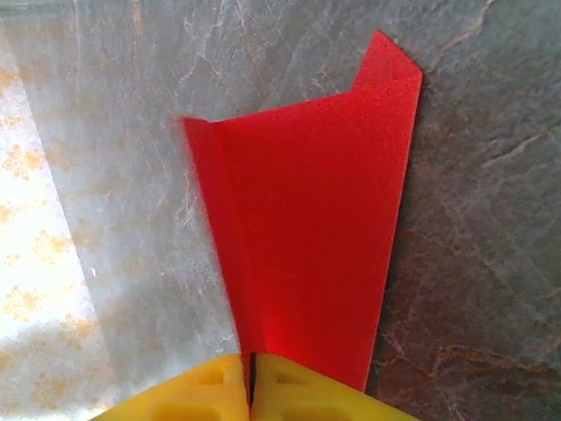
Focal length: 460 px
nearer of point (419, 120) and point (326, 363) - point (419, 120)
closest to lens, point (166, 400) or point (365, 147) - point (166, 400)
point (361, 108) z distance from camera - 3.7 inches
